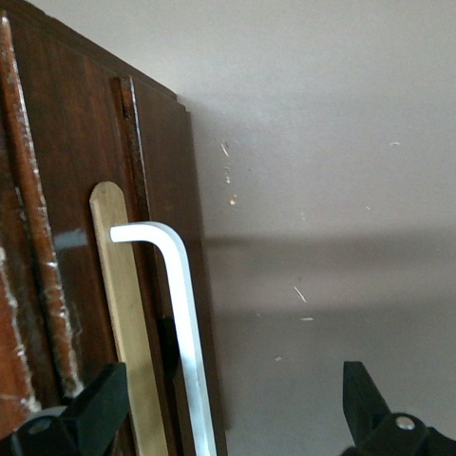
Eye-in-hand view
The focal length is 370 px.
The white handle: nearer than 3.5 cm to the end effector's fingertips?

no

